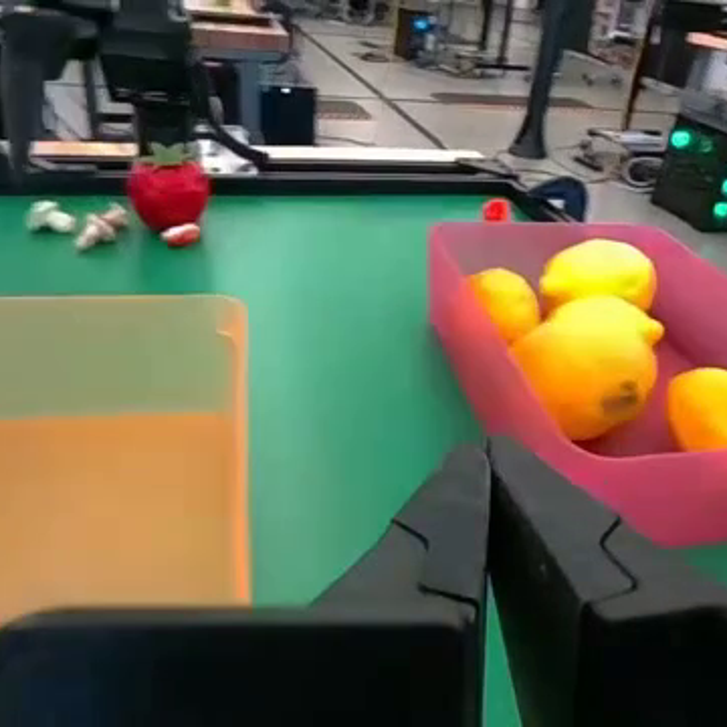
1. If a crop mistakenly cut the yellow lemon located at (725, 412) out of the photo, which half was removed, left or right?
right
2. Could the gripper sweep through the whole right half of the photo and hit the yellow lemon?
yes
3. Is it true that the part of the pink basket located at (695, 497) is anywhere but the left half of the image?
yes
